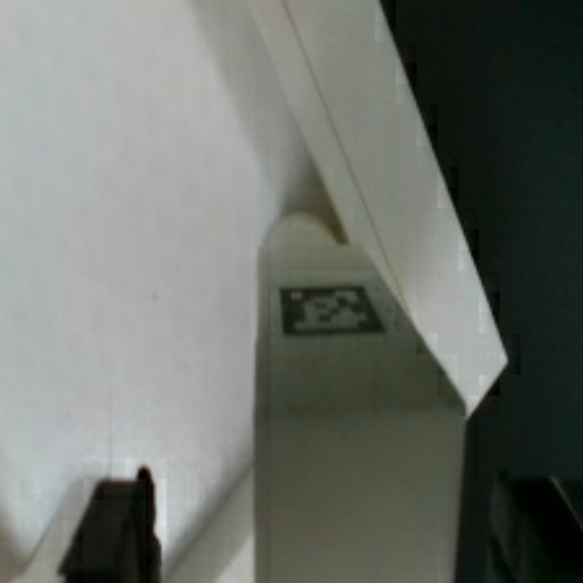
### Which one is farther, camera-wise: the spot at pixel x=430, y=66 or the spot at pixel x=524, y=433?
the spot at pixel x=524, y=433

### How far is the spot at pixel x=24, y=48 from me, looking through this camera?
approx. 12.7 cm

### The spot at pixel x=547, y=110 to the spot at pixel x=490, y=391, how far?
approx. 6.2 cm

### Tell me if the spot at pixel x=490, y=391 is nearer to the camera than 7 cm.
no

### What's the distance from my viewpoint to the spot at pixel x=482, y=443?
approx. 16.4 cm

